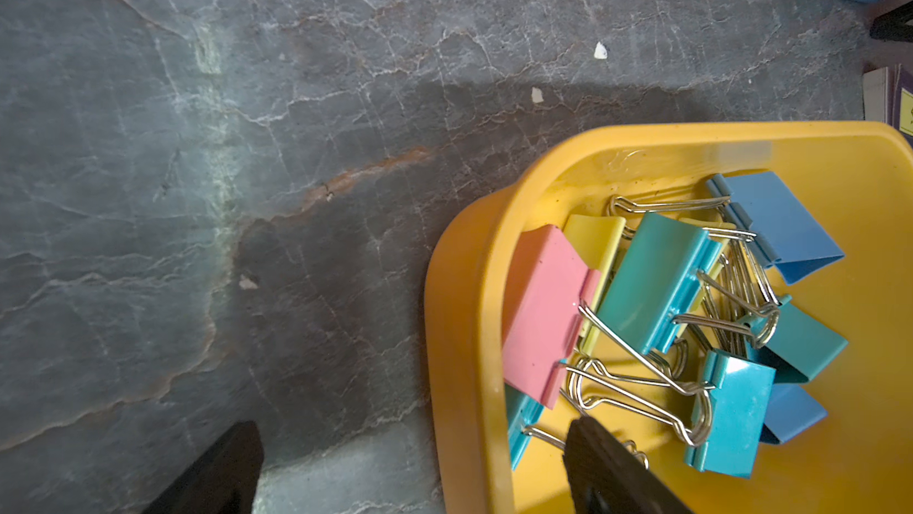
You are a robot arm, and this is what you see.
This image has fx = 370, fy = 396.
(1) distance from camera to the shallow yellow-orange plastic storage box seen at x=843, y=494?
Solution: 6.7 in
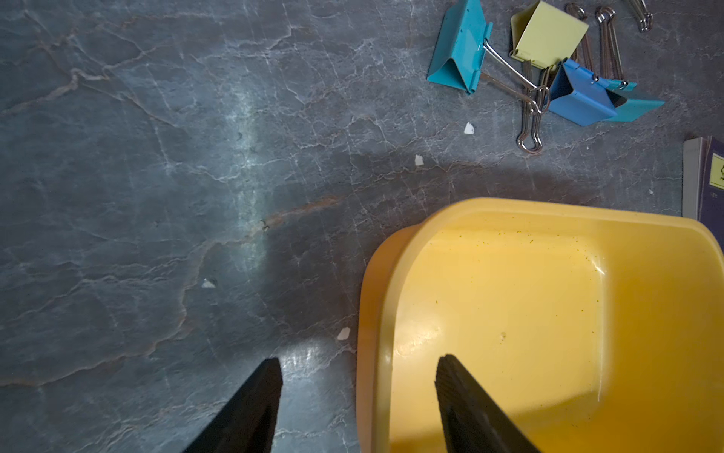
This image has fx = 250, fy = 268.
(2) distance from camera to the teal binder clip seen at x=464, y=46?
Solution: 6.4 in
